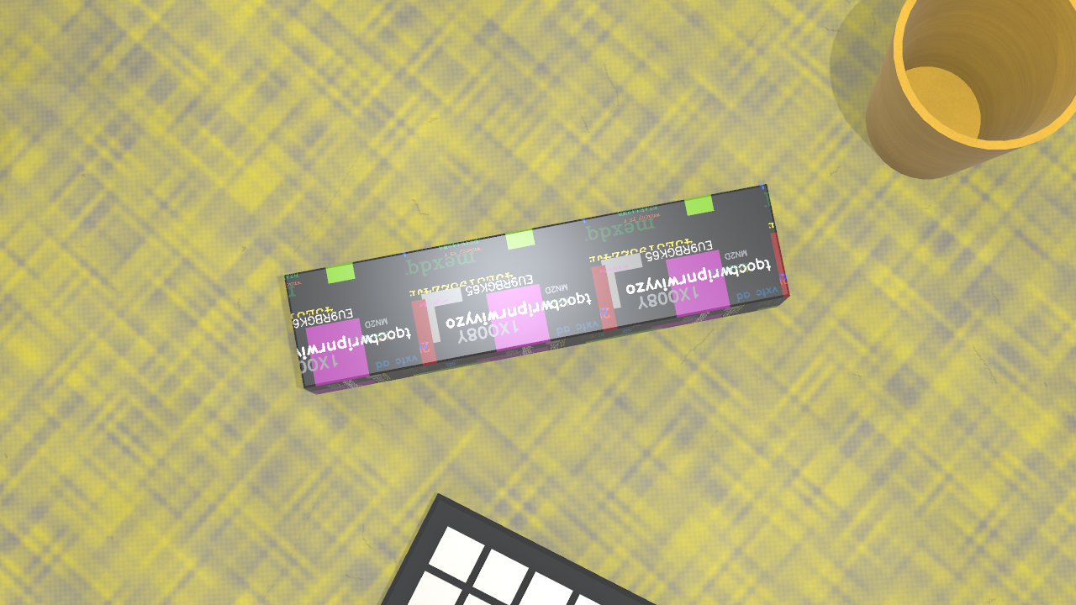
What depth does the camera see the cup at (972,82) at in cm? A rough figure will do. Answer: 73
Please report the distance between the lens and the box at (536,290). (in cm) A rough figure will do. Answer: 69
From this vantage point, how far off is pixel (412,572) in cm? A rough figure will do. Answer: 70
